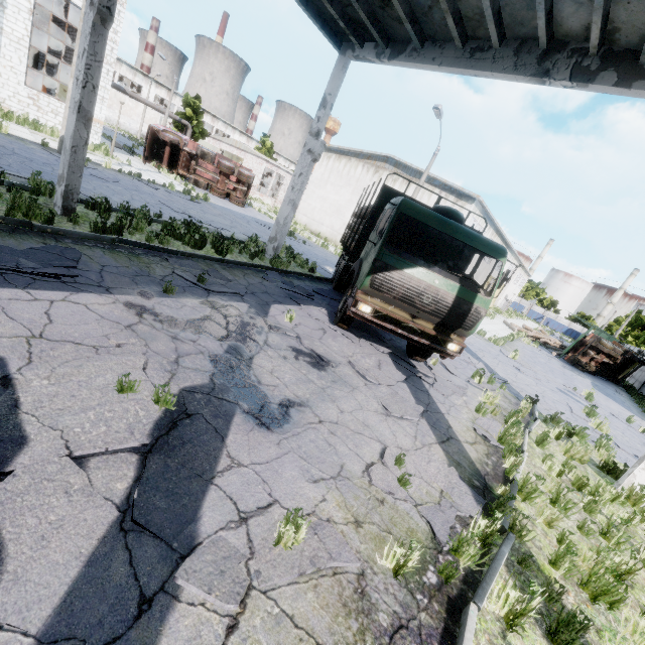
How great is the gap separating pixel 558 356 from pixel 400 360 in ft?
89.2

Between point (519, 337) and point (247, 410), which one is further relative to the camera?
point (519, 337)

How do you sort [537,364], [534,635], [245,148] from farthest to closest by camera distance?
[245,148] > [537,364] > [534,635]

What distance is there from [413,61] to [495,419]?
10505mm

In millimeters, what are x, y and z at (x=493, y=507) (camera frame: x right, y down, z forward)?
(2367, 2563, 4469)

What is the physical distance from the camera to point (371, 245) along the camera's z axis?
805 centimetres

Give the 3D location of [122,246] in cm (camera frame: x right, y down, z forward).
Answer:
(-474, -180, 764)

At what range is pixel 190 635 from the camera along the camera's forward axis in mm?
2078

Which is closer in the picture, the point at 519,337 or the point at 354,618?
the point at 354,618

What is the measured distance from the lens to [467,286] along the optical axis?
7305 mm

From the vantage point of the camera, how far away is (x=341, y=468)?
4.05 metres

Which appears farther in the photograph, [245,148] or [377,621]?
[245,148]

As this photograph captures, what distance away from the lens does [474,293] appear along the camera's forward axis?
7.28m

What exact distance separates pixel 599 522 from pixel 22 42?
3060 centimetres

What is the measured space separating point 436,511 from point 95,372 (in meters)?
4.44

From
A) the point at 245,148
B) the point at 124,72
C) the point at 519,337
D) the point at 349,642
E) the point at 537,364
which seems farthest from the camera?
the point at 124,72

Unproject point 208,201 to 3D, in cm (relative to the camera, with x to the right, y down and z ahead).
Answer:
(-745, -791, 2100)

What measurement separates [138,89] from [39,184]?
258 feet

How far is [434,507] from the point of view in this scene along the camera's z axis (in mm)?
4113

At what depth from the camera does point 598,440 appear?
9398mm

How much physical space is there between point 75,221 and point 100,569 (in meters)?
7.98

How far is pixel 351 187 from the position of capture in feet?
99.5

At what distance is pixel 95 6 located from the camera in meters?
6.39
